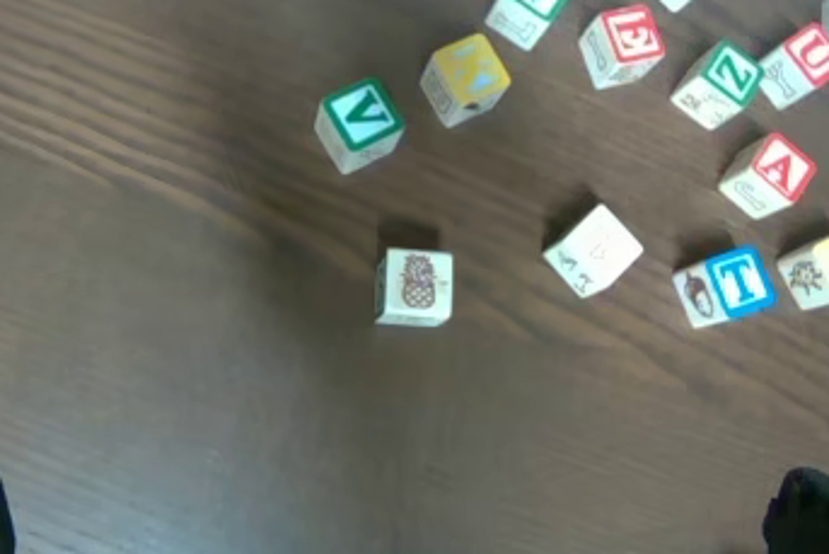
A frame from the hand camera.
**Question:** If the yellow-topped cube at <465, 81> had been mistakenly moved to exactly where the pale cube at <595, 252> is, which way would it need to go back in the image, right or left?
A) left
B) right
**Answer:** A)

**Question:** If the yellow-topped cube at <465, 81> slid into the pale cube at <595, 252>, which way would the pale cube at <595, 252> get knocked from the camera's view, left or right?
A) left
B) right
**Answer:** B)

